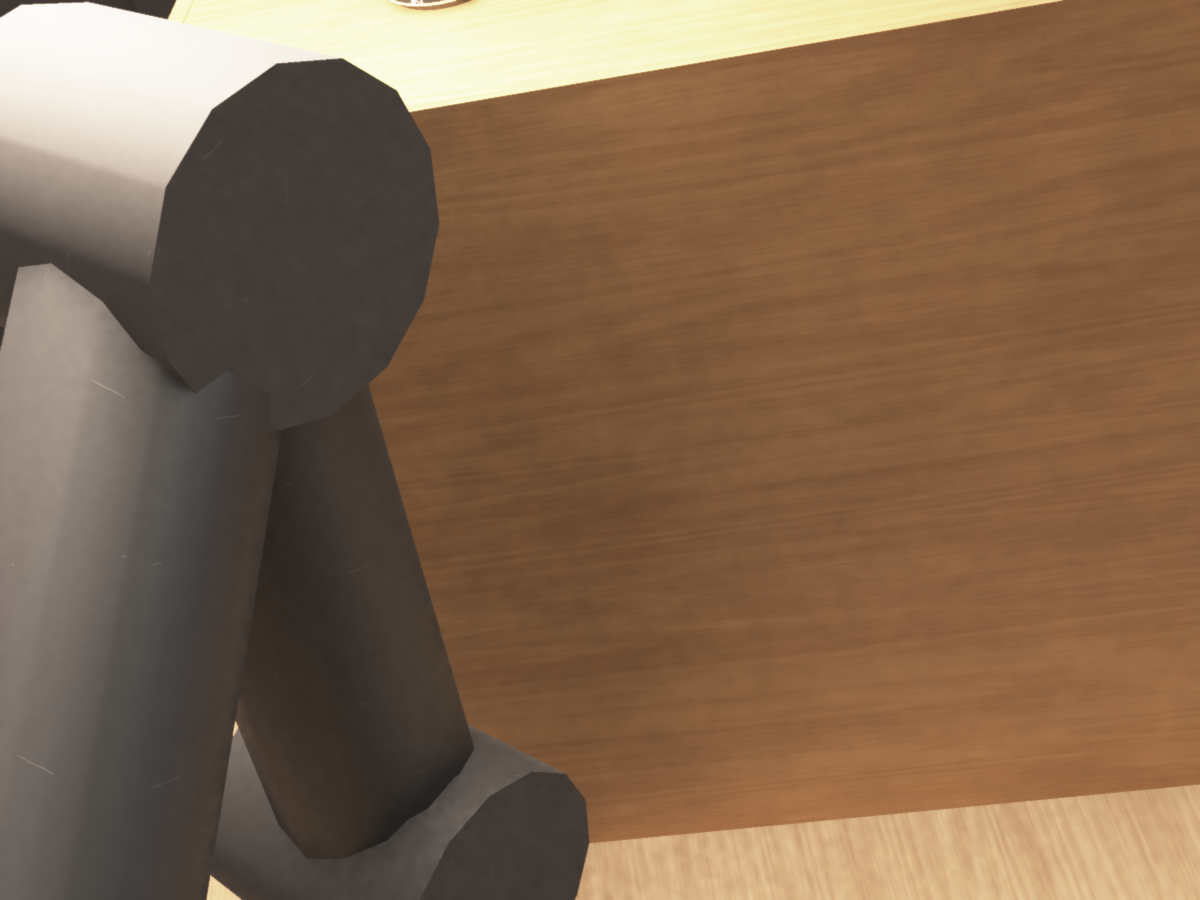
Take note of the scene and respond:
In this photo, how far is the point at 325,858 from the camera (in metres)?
0.616

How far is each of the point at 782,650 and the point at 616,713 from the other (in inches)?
3.52

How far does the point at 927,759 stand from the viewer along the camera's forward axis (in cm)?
81.0

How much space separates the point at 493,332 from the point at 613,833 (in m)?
0.329

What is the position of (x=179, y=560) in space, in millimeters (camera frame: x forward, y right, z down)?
(432, -109, 29)

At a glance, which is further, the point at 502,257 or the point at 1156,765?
the point at 1156,765

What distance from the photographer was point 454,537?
71.8cm

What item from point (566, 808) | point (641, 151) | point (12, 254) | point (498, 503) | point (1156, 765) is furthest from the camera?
point (1156, 765)

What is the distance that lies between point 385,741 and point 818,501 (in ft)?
0.714

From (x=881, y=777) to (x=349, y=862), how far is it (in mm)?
313

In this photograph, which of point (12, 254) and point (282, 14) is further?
point (282, 14)

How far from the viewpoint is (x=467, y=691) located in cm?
78.7

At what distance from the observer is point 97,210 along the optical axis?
43.2 cm

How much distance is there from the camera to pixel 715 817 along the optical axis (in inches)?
33.36

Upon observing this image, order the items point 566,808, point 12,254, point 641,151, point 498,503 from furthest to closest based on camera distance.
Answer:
1. point 498,503
2. point 566,808
3. point 641,151
4. point 12,254

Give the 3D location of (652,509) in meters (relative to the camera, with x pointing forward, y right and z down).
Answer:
(0.703, 0.022, 0.025)

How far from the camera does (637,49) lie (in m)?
0.577

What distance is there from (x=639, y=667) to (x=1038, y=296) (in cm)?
26.1

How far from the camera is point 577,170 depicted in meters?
0.592

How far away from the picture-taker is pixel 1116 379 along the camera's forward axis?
2.127 feet

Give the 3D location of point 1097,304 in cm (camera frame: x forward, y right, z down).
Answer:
(62.4, 18.6, -5.4)

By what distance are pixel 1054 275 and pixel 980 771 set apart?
299mm
